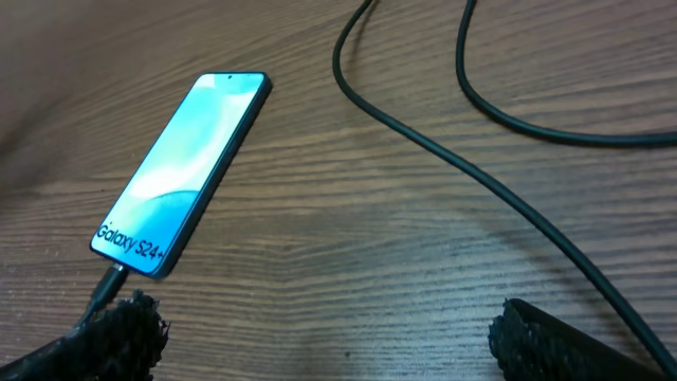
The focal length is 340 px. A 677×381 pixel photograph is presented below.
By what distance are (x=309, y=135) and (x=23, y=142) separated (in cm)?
33.9

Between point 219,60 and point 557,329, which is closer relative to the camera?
point 557,329

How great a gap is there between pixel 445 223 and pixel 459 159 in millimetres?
35

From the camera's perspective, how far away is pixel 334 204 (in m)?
0.18

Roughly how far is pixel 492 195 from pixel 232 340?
0.467 ft

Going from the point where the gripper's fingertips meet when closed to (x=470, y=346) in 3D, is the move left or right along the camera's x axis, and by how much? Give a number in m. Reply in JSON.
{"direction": "right", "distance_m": 0.052}

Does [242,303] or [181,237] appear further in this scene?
[181,237]

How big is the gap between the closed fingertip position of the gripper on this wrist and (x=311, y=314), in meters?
0.07

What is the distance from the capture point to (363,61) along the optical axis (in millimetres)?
233

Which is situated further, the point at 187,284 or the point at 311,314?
the point at 187,284

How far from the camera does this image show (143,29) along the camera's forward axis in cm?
39.2

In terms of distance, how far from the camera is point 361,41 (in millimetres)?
244

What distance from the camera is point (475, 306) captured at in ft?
0.45

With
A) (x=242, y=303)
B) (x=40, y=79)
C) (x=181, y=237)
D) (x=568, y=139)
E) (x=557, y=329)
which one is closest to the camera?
(x=557, y=329)

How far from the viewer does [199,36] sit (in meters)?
0.34

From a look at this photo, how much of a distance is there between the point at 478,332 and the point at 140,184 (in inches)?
8.97

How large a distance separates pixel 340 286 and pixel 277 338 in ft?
0.12

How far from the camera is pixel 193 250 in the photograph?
20.4 centimetres

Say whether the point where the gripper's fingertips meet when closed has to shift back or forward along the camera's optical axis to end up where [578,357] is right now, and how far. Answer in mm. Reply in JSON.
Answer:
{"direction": "back", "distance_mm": 30}

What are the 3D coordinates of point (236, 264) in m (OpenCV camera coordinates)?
(-0.054, 0.041, 0.188)

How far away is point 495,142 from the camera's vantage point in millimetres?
170

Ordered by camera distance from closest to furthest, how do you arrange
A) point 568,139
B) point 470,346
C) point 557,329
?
point 557,329 < point 470,346 < point 568,139

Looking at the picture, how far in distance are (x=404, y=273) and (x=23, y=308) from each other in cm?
25.7

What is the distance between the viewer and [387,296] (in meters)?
0.15

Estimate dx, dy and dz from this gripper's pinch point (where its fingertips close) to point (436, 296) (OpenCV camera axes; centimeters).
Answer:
(4.3, 1.1, 5.0)

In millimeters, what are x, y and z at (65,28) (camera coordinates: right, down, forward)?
(-394, -234, 496)

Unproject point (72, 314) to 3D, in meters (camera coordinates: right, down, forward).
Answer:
(-0.165, 0.079, 0.213)
